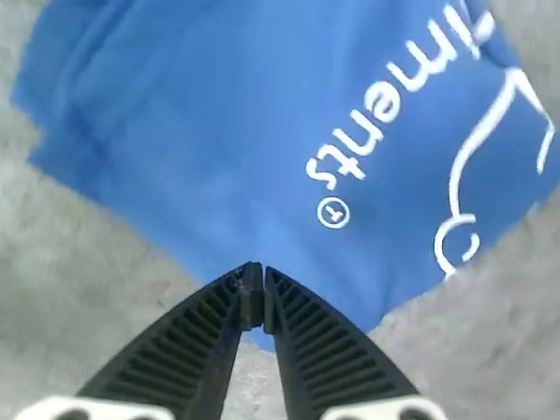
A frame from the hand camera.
The front-to-back separation from the spot at pixel [206, 367] back to the spot at pixel [154, 229] is 9.8 cm.
The camera sees the blue shirt located at [216, 123] at a depth of 16.8 cm.
Of the spot at pixel [496, 271] and the spot at pixel [390, 92], the shallower in depth is the spot at pixel [390, 92].
Along the camera's viewing axis, the spot at pixel [272, 163] is 17.3 cm out.
Relative to the camera, the spot at pixel [107, 242] sits at a depth of 19.1 cm.
The camera sees the spot at pixel [432, 108] at a depth of 16.2 cm.
Measured in 3D, the distance from the spot at pixel [107, 242] to the blue shirt located at [216, 123] is 7.5 cm.
